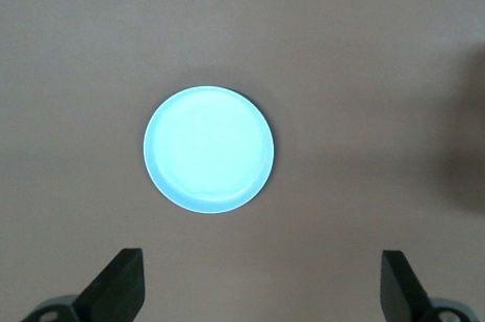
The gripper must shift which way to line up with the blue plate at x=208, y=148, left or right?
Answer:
I'd say left.
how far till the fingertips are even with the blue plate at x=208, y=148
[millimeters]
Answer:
Around 423 mm to go.
